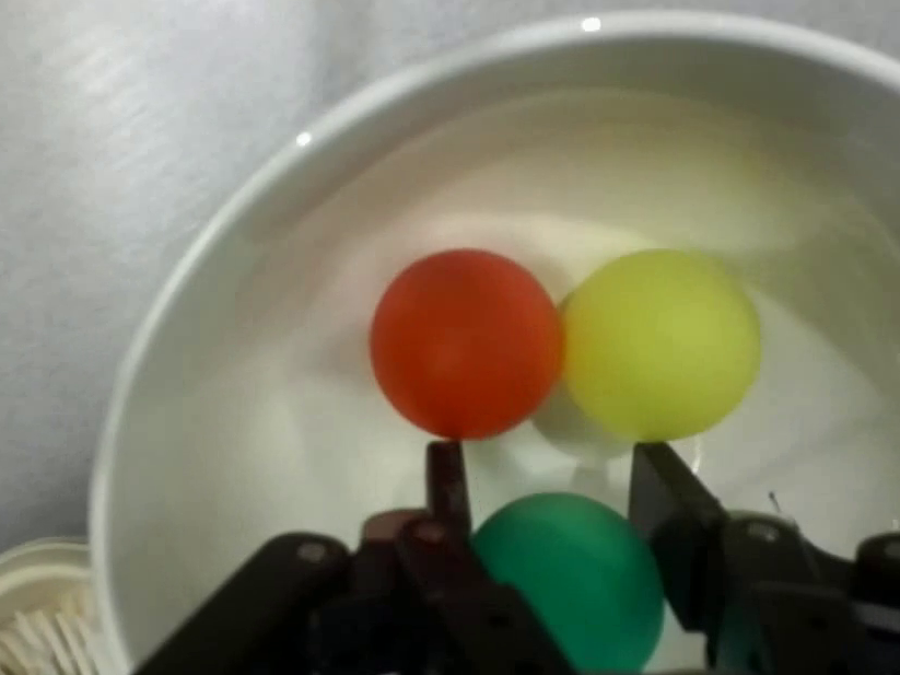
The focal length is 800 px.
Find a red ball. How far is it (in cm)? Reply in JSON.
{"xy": [467, 344], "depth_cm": 16.3}
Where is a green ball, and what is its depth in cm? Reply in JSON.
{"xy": [579, 585], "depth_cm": 15.0}
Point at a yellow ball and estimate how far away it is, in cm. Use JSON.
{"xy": [662, 344], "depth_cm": 16.5}
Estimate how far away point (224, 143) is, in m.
0.189
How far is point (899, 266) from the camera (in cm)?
14.7
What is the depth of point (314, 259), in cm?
16.0
